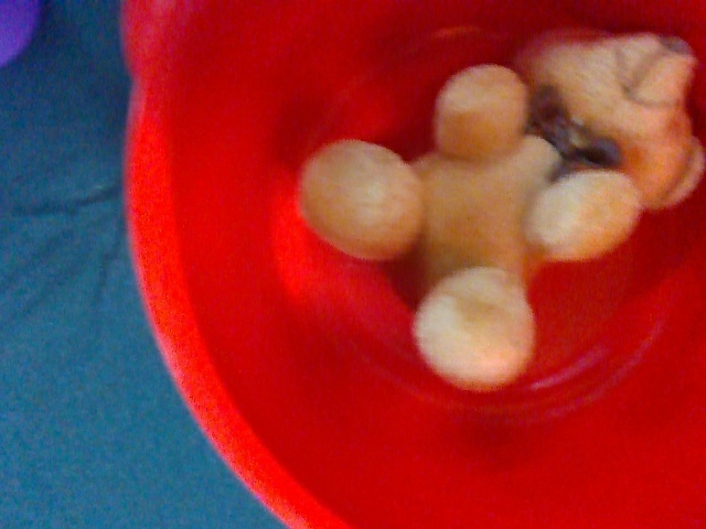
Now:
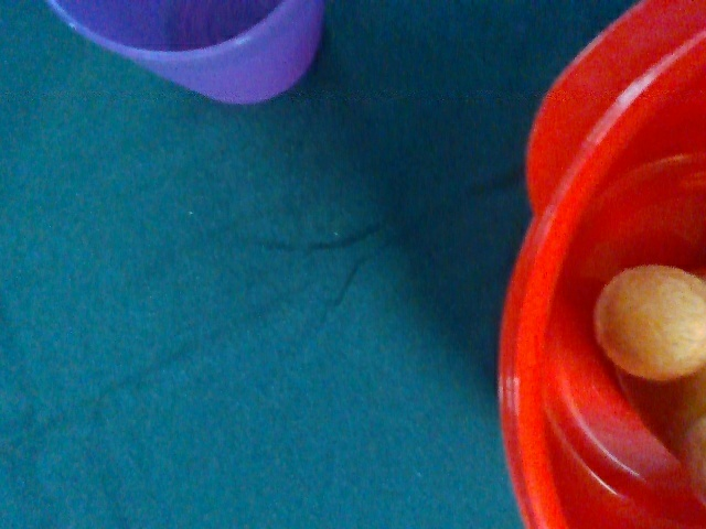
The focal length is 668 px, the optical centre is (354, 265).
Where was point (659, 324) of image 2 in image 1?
[336, 195]
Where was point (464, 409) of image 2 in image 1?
hidden
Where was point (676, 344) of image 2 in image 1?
[357, 211]
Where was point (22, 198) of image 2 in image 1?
out of view
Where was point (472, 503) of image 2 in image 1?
hidden
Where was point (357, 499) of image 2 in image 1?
[166, 450]
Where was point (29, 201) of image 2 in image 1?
out of view
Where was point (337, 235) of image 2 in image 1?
[93, 189]
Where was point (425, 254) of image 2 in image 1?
hidden
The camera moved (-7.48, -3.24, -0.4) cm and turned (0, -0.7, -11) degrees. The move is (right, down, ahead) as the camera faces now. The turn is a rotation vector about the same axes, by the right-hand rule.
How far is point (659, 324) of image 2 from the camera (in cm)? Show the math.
Match in image 1: (336, 195)
Lens distortion: small
Corrected for the turn = (336, 195) rotated by (0, 0.7, 11) degrees = (358, 194)
Disparity in x = 358 - 659 = -301 px
Pixels from centre = 358 - 354 = 4 px
Depth = (focal length * move right - pixels from centre * move ahead) / disparity = (668 * (-7.48) - 4 * (-0.4)) / (-301) = (-4996.64 - (-1.6)) / (-301) = -4995.04 / (-301) = 16.6 cm
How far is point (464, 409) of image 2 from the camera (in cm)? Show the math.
Match in image 1: hidden, so can't triangulate
Depth ~ 23.9 cm
